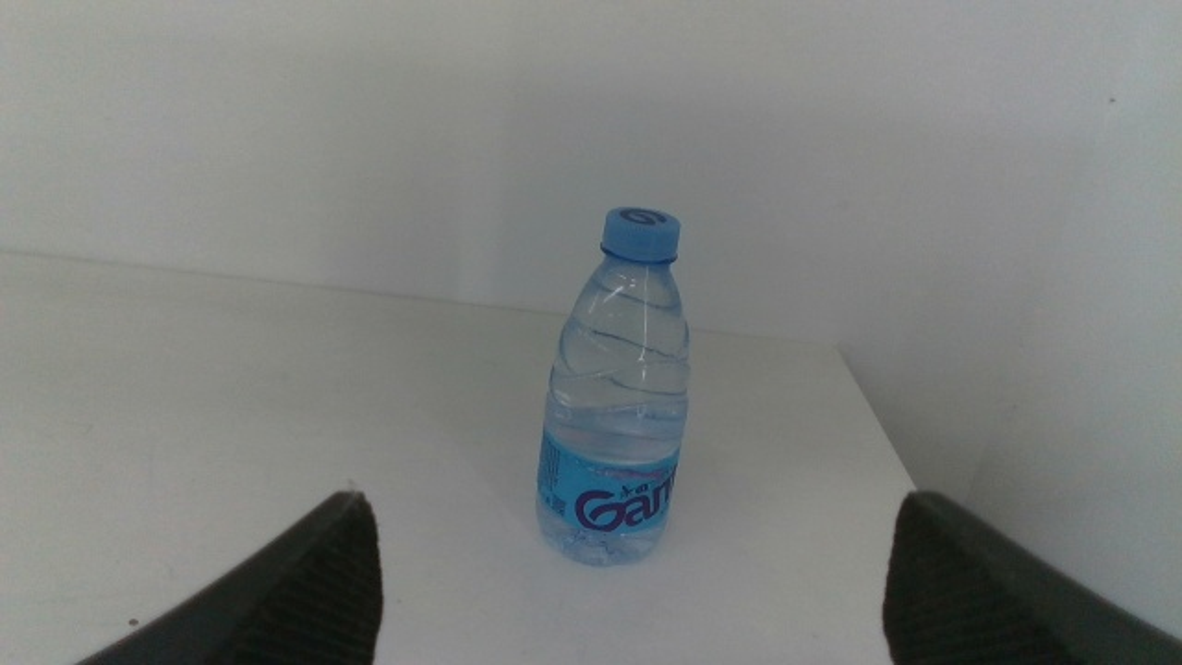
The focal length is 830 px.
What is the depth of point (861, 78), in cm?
57.0
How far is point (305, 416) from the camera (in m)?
0.48
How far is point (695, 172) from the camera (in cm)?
60.0
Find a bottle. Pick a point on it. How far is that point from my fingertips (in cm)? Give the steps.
Where the fingertips would meet: pixel (630, 562), depth ~ 11.9 cm
Bottle: pixel (617, 398), depth ~ 35.4 cm
Ahead = object depth - fingertip depth = 35.4 - 11.9 = 23.5 cm
Right of the fingertips ~ 0.9 cm
Down from the fingertips ~ -0.6 cm
Straight-line distance = sqrt(ahead**2 + right**2 + down**2) = sqrt(23.5**2 + 0.9**2 + (-0.6)**2) = 23.5 cm
